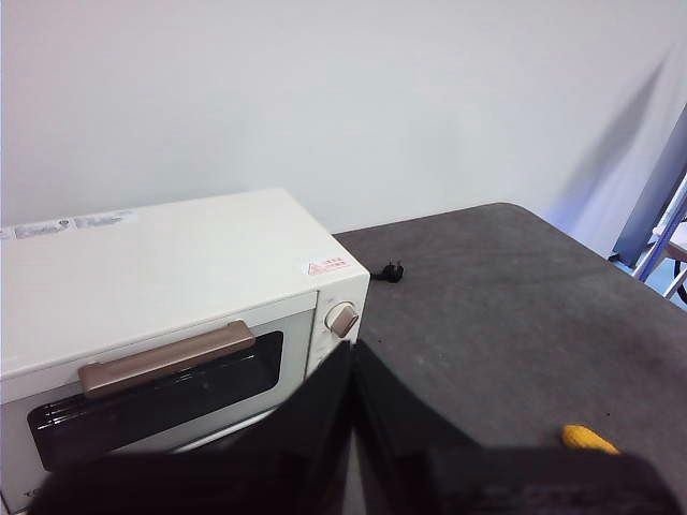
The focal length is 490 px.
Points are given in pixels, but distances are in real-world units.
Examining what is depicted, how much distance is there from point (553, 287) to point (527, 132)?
383 mm

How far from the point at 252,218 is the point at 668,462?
1.976ft

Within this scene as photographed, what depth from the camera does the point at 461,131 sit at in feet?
3.229

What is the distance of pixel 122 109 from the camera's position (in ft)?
2.100

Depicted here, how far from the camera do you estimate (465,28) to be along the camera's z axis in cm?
84.6

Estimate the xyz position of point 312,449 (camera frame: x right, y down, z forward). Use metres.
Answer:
(-0.006, 0.031, 0.078)

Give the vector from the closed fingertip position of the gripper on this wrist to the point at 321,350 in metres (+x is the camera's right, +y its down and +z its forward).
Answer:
(-0.035, 0.073, 0.420)

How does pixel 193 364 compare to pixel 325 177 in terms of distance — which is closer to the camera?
pixel 193 364

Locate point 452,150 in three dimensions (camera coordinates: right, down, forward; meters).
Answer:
(0.206, -0.221, 1.004)

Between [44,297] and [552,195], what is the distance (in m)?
1.205

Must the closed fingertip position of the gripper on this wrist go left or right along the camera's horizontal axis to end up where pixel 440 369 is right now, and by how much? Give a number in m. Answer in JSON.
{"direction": "right", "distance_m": 0.125}

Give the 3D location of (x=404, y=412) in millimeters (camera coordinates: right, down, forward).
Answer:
(10, 28, 90)

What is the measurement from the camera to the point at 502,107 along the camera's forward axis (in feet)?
3.310

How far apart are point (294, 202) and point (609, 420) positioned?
513 millimetres

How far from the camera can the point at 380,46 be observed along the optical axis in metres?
0.782

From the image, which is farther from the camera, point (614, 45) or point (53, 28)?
point (614, 45)

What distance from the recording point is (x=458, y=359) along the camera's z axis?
719 mm

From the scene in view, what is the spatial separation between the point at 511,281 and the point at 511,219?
0.261 meters

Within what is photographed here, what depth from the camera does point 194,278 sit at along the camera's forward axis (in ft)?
1.523

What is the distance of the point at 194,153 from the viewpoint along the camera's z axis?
2.374ft

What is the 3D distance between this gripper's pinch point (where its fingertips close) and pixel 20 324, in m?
0.374

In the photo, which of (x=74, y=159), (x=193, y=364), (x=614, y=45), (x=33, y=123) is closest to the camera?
(x=193, y=364)

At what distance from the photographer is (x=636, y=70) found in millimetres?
1176

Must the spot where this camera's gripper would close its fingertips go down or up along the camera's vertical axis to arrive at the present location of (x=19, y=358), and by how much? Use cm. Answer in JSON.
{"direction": "down", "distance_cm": 4.5}

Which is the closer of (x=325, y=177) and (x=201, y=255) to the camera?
(x=201, y=255)

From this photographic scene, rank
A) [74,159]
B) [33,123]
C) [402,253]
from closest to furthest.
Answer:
[33,123] → [74,159] → [402,253]

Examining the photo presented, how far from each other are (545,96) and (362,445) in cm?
110.8
